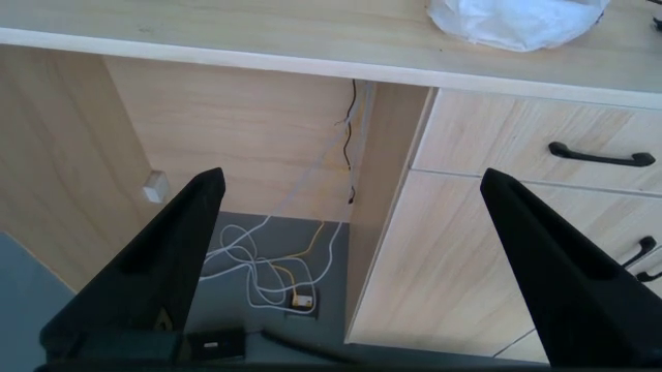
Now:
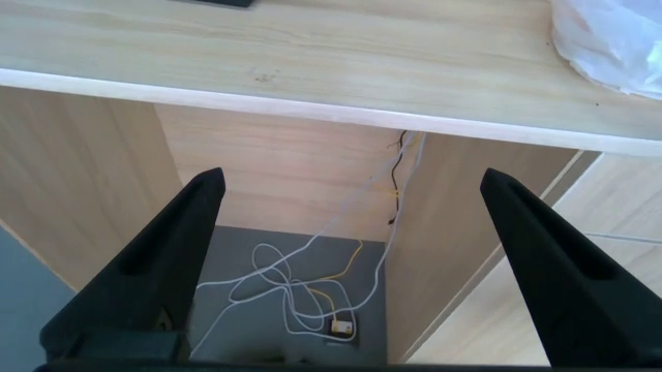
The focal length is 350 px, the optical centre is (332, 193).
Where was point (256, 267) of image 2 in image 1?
[222, 245]
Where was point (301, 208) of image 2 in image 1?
[265, 188]
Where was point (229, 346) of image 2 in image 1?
[192, 318]
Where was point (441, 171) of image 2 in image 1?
[374, 141]
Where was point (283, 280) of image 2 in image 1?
[249, 258]
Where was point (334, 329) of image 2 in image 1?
[295, 302]
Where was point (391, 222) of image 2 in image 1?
[350, 202]
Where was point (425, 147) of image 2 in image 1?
[369, 123]
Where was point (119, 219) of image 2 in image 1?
[79, 191]
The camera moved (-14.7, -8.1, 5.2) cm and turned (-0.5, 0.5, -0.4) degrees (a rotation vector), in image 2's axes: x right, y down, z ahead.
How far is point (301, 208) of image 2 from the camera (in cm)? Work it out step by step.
In image 1: (265, 188)
Lens distortion: small
Without the rotation = (265, 188) rotated by (0.5, -0.5, 0.4) degrees = (262, 184)
Shift in x = 262 - 301 = -39 px
Pixels from centre = 262 - 332 = -70 px
Depth = (focal length · move right - pixels from centre · move ahead) / shift = (350 · (-14.7) - (-70) · 5.2) / (-39) = (-5145 - (-364)) / (-39) = -4781 / (-39) = 122.6 cm
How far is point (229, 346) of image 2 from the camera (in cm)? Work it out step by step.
In image 1: (192, 318)
Lens distortion: small
Without the rotation = (192, 318) rotated by (0.5, -0.5, 0.4) degrees = (188, 314)
Shift in x = 188 - 229 = -41 px
Pixels from centre = 188 - 332 = -144 px
Depth = (focal length · move right - pixels from centre · move ahead) / shift = (350 · (-14.7) - (-144) · 5.2) / (-41) = (-5145 - (-748.8)) / (-41) = -4396.2 / (-41) = 107.2 cm
